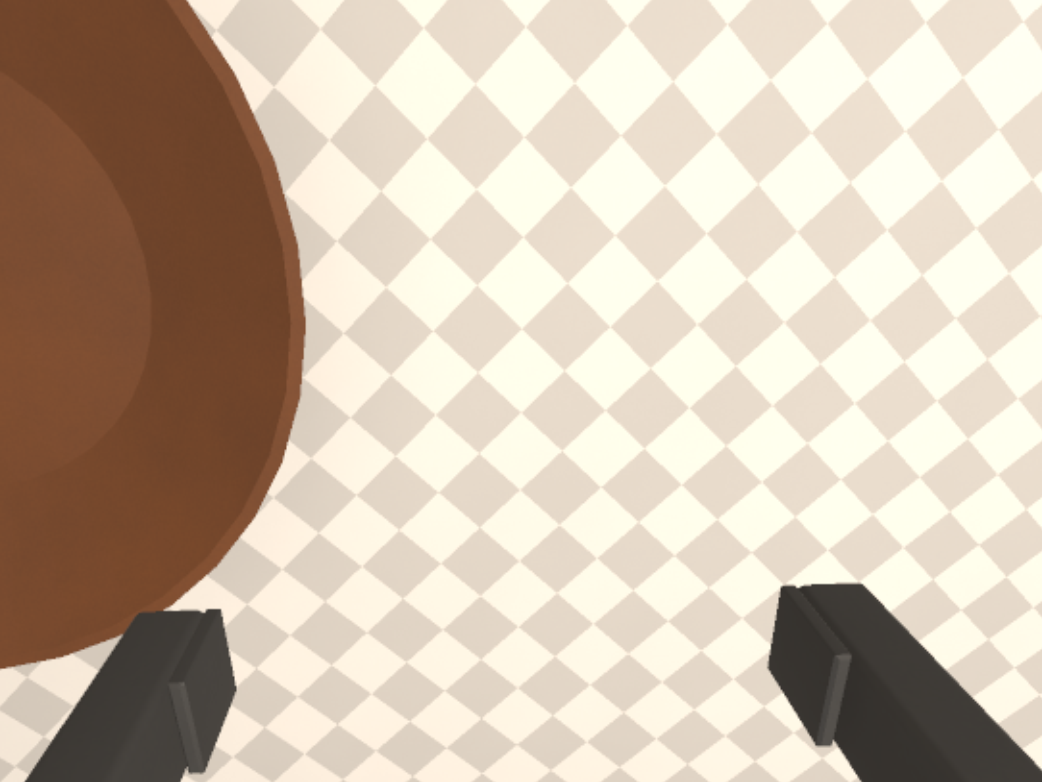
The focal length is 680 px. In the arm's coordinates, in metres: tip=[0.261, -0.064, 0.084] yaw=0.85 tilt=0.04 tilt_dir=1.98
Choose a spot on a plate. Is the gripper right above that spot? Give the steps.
Plate: at (50, 306)
Where the gripper would land: (476, 460)
Error right in the image ~ -0.096 m
Error up in the image ~ 0.044 m
Image right, in the arm's axes = (cos(yaw), sin(yaw)) = (cos(0.85), sin(0.85)) = (0.660, 0.751)
Image up, in the arm's axes = (-sin(yaw), cos(yaw)) = (-0.751, 0.660)
Move = error right * image right + error up * image up = -0.096 * (0.660, 0.751) + 0.044 * (-0.751, 0.660) = (-0.096, -0.043) m
Target = tip + move = (0.261, -0.064) + (-0.096, -0.043) = (0.165, -0.107) m
Distance to move = sqrt((-0.096)**2 + (-0.043)**2) = 0.105 m
Lined up (within 0.02 m)? 0.105 >= 0.02, so no
